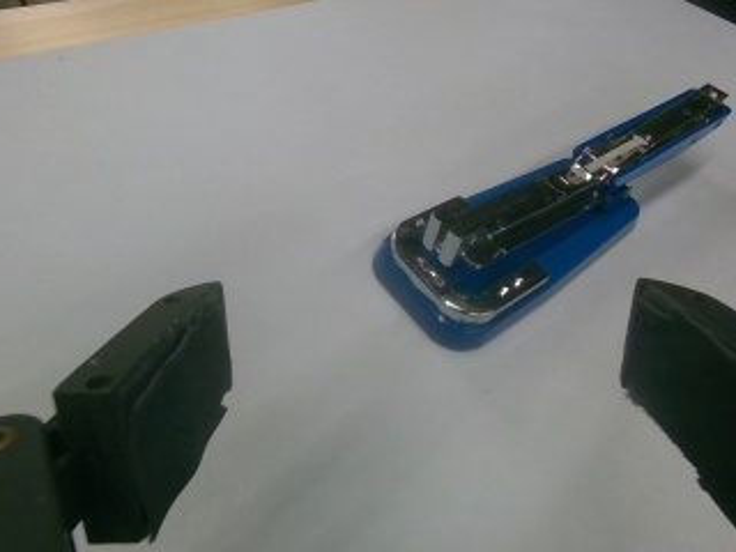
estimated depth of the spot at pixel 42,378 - 0.16m
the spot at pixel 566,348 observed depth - 0.19m
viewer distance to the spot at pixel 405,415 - 0.17m
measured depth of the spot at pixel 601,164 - 0.22m
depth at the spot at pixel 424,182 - 0.24m
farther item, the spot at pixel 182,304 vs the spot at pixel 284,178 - the spot at pixel 284,178
